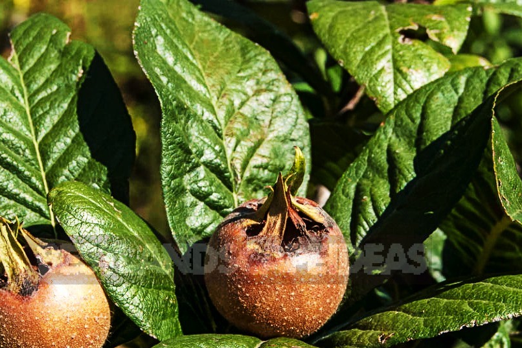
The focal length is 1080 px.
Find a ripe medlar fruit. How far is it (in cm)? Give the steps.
Pixel: (277, 264)
Endpoints: (263, 336), (298, 148)
Size in the image = sqrt((298 - 263)^2 + (336 - 148)^2) = 191 px
Physical size: about 4.5 cm
Depth = focal length * physical size / size in the image = 1080 * 4.5 / 191 = 25.4 cm
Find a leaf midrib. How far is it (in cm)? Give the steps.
Pixel: (33, 131)
Endpoints: (13, 44), (54, 227)
Size in the image = sqrt((54 - 13)^2 + (227 - 44)^2) = 188 px
Physical size: about 5.2 cm
Depth = focal length * physical size / size in the image = 1080 * 5.2 / 188 = 29.9 cm
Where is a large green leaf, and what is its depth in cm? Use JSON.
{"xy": [28, 123], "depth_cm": 29.9}
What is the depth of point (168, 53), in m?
0.288
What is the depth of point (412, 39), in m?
0.333
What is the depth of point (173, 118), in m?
0.278
